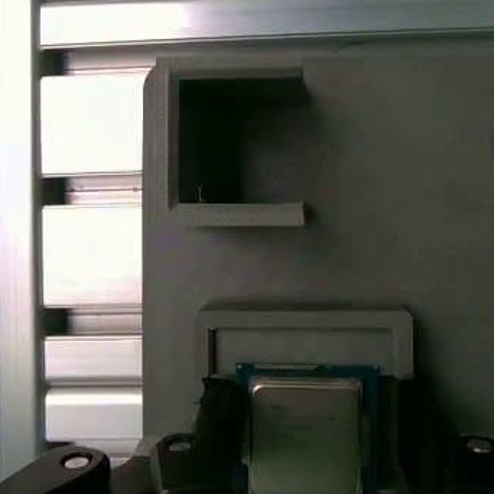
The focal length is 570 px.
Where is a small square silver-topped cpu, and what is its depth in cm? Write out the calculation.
Location: (306, 419)
Opposite edges: (250, 439), (361, 439)
Size in the image = 361 − 250 = 111 px
Real size ≈ 2.9 cm
Depth = focal length × real size ÷ size in the image = 570 × 2.9 ÷ 111 = 14.9 cm
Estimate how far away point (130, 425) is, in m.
0.172
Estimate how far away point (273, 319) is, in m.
0.155
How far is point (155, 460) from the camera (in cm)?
10.4
